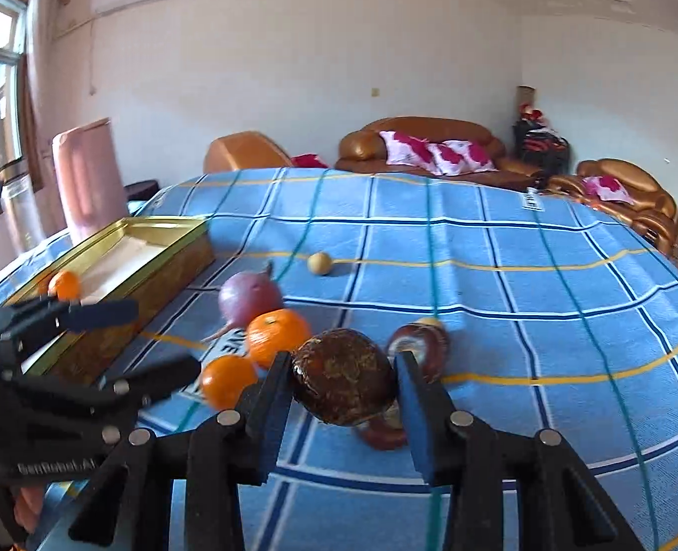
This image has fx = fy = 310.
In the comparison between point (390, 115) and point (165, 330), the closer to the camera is point (165, 330).
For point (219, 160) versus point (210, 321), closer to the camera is point (210, 321).
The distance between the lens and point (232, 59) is 1.9 metres.
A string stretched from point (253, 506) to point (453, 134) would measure 3.3 metres.
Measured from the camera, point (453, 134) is 2.7 metres away.
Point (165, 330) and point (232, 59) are 2.5 metres apart.
